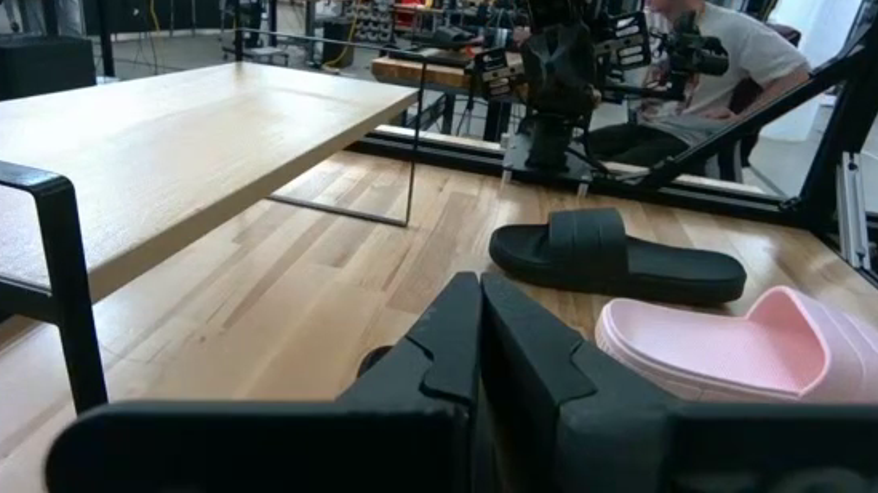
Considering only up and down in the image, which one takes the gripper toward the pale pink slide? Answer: Down
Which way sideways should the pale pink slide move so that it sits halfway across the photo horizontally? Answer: Left
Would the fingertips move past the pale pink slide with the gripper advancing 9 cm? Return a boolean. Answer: False
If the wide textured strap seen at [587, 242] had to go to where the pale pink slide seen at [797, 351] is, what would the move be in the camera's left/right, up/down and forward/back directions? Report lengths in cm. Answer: Right 11.7 cm, down 7.0 cm and back 11.4 cm
